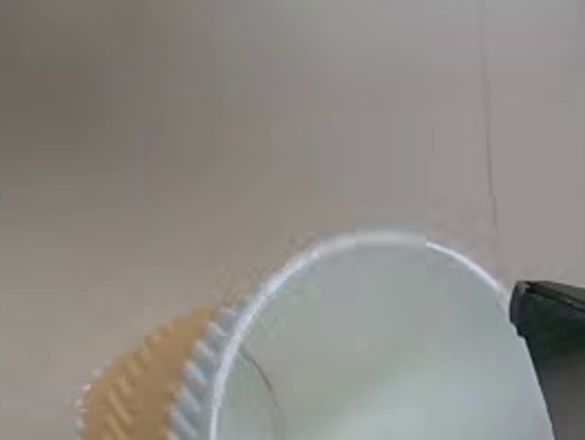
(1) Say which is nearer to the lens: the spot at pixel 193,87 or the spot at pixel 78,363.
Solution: The spot at pixel 78,363.
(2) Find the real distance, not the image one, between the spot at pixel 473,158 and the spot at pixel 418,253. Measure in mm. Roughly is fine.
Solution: Approximately 149 millimeters.
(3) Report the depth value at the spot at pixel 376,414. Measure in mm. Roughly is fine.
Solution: Approximately 193 millimeters.
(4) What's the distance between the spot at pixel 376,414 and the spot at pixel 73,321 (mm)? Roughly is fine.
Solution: Approximately 74 millimeters.
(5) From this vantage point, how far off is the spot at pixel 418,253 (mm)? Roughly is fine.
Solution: Approximately 156 millimeters.
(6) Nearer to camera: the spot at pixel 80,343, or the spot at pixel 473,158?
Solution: The spot at pixel 80,343.
